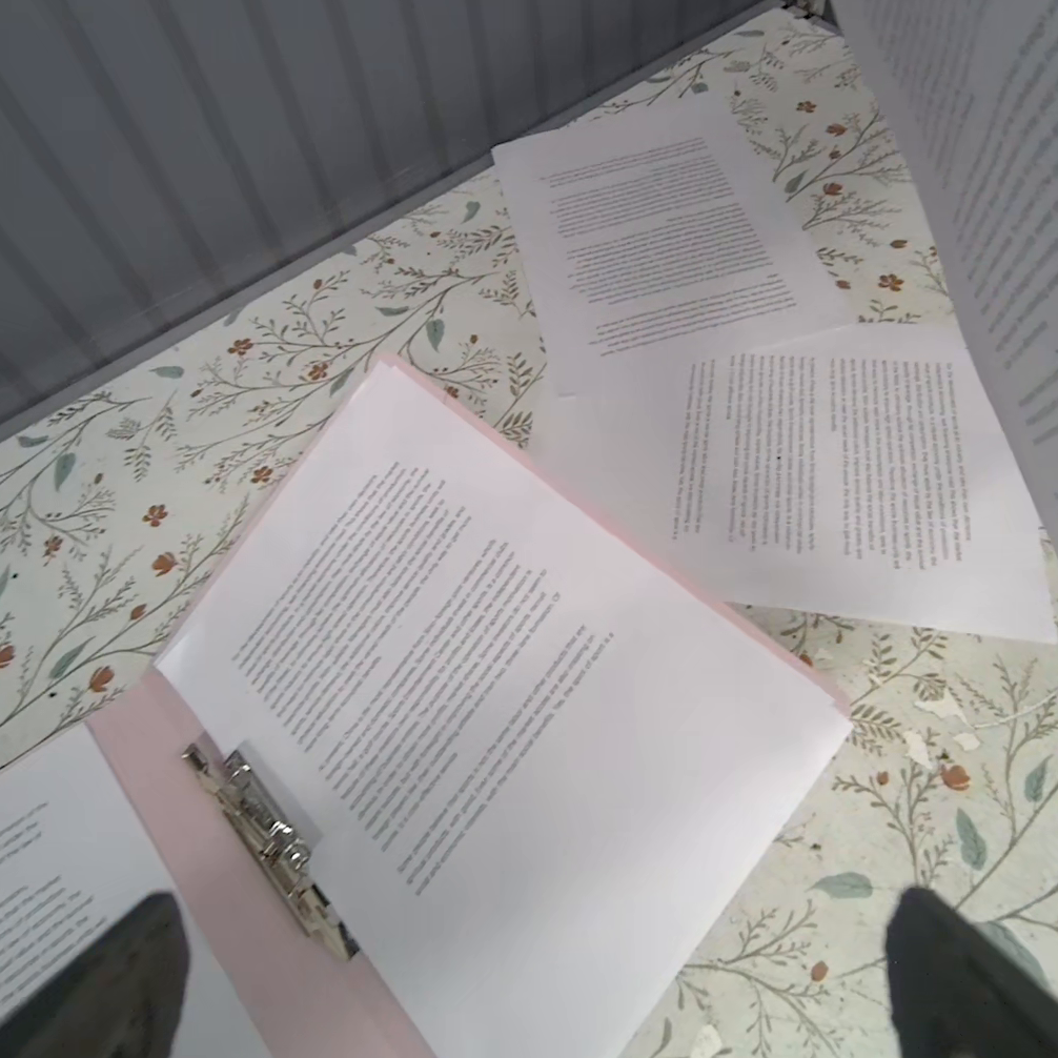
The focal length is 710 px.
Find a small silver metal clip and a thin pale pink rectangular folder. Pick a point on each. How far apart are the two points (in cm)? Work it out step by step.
Small silver metal clip: at (265, 841), depth ≈ 35.5 cm
Thin pale pink rectangular folder: at (180, 814), depth ≈ 36.9 cm
Gap across the image ≈ 5.0 cm
Depth gap = 36.9 - 35.5 = 1.4 cm
Distance = √(gap across the image² + depth gap²) = √(5.0² + 1.4²) = 5.2 cm
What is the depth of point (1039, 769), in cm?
33.2
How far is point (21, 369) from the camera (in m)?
0.558
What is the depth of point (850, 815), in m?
0.333
